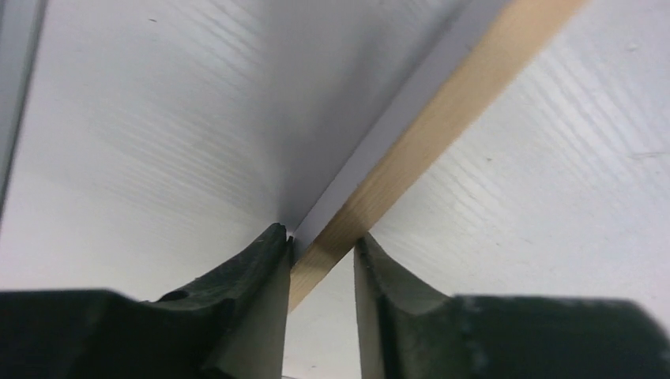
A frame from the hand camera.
how far away is pixel 119,99 from the camera in this shot
Give it in cm. Answer in a sentence.
=> From where the picture was taken, pixel 119,99 is about 11.5cm away.
camera to pixel 465,169 distance pls
Give it in cm. Answer in a sentence.
=> The distance between the lens and pixel 465,169 is 13.2cm.
how far away is pixel 18,244 from the camera in this shot
Give it in cm. Answer in a sentence.
=> Pixel 18,244 sits 16.5cm from the camera.
Is it pixel 625,178 or pixel 104,244 that's closer to the camera? Answer in a sentence.
=> Comparing pixel 625,178 with pixel 104,244, the nearer to the camera is pixel 625,178.
How far off is pixel 382,104 from whoever took this picture (cm)? Answer in a sentence.
=> The z-distance from the camera to pixel 382,104 is 11.5cm.
What is the direct line distance between pixel 465,169 and pixel 382,104 (cm)? Answer in a sentence.
=> The straight-line distance between pixel 465,169 and pixel 382,104 is 4.4cm.
Looking at this photo, what's the depth of pixel 477,91 (cm)? Answer in a sentence.
=> Relative to the camera, pixel 477,91 sits at a depth of 9.4cm.
